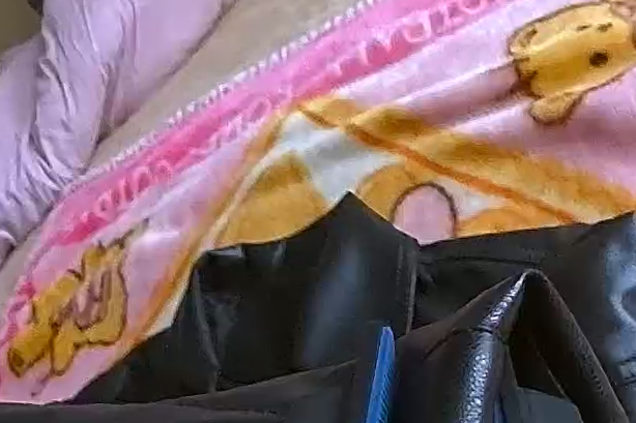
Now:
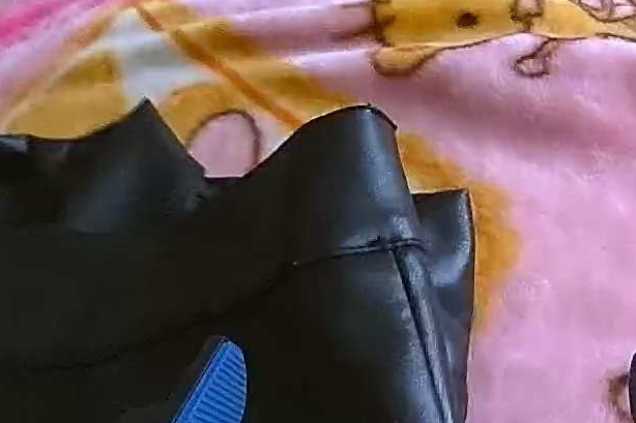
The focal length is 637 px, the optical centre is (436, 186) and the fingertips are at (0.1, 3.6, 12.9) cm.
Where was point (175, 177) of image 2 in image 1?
[396, 253]
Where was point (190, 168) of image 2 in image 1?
[404, 242]
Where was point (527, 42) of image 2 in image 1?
out of view
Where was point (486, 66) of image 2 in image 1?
[626, 99]
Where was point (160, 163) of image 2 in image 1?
[379, 245]
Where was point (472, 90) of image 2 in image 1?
[620, 122]
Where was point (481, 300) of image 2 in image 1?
out of view
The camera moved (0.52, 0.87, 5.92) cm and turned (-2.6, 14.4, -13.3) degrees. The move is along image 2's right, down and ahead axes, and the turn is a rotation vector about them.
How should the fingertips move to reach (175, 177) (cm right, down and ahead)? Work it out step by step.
Match in image 1: (396, 253)
Lens distortion: too large to triangulate
Depth by eye ~ 27.4 cm
Right of the camera ~ -11.9 cm
Down from the camera ~ -0.4 cm
Offset = (right, down, depth) - fingertips = (-11.9, -0.4, 27.4) - (0.1, 3.6, 12.9) = (-12.0, -4.0, 14.5) cm
If I closed now, would that point be between the fingertips? no
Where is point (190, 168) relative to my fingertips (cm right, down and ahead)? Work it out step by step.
Match in image 1: (404, 242)
Lens distortion: too large to triangulate
Depth by eye ~ 28.1 cm
Right of the camera ~ -11.5 cm
Down from the camera ~ -0.9 cm
Offset = (right, down, depth) - fingertips = (-11.5, -0.9, 28.1) - (0.1, 3.6, 12.9) = (-11.6, -4.5, 15.2) cm
If I closed now, would that point be between the fingertips? no
